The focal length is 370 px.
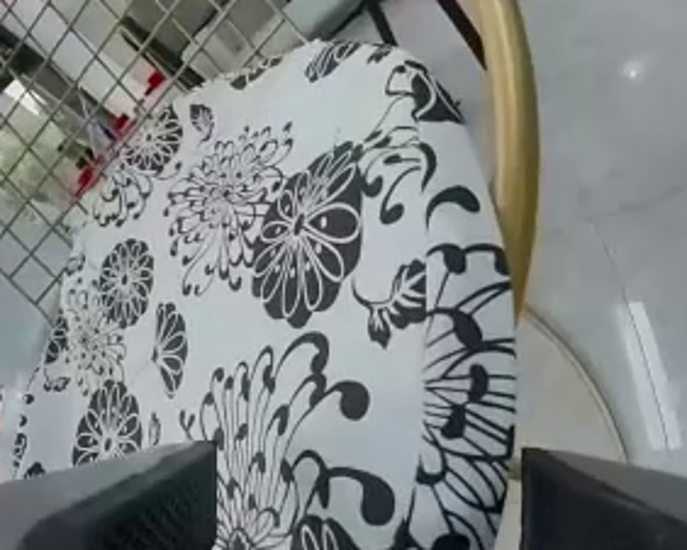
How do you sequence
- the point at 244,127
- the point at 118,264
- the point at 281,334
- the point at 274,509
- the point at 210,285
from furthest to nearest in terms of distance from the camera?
1. the point at 118,264
2. the point at 244,127
3. the point at 210,285
4. the point at 281,334
5. the point at 274,509

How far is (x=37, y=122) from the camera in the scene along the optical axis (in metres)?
1.326

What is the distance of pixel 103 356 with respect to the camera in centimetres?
26.2

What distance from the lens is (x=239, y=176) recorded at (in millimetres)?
222

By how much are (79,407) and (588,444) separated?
540mm

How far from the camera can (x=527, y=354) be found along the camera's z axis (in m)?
0.487

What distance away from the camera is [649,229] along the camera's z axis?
44.7 centimetres

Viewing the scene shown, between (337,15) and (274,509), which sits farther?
(337,15)

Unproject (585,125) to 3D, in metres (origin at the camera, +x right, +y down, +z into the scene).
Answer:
(0.462, -0.289, 0.593)

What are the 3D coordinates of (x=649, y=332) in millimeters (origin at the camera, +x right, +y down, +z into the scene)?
(403, 77, 394)

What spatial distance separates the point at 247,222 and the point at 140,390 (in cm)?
13.4

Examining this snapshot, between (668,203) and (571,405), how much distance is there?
1.143ft

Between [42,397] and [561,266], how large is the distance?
659 mm

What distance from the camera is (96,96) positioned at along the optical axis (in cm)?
139.0

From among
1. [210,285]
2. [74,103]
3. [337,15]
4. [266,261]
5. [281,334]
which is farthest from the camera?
[74,103]

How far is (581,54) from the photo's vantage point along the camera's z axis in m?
0.679

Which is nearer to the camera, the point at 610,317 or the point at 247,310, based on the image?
the point at 247,310

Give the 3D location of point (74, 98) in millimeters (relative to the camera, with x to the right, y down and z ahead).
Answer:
(-1213, -782, 1363)

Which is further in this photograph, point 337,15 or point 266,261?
point 337,15

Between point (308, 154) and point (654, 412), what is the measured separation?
493mm

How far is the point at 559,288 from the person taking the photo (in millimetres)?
500

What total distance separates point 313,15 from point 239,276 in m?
0.468

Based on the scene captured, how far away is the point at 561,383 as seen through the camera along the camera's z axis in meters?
0.438
